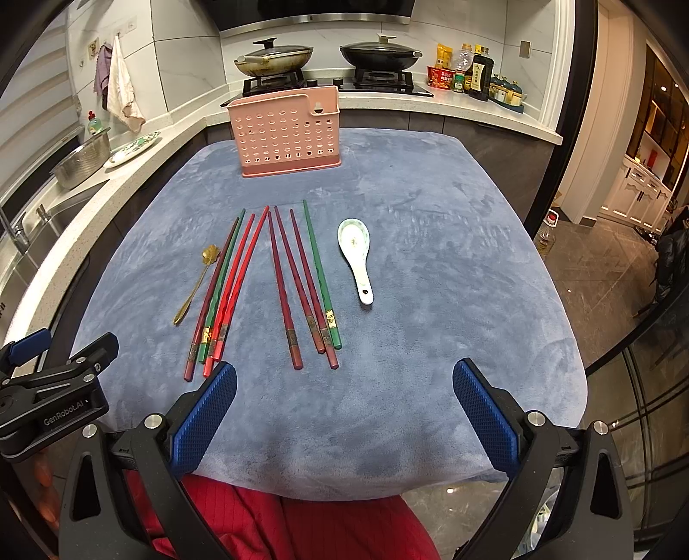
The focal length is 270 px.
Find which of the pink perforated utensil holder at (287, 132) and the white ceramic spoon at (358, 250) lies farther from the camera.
the pink perforated utensil holder
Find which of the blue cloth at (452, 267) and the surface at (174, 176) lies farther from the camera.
the surface at (174, 176)
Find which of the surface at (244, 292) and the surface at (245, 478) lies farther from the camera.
the surface at (244, 292)
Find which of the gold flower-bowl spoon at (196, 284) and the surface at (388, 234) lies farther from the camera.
the surface at (388, 234)
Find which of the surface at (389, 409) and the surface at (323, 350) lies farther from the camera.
the surface at (323, 350)
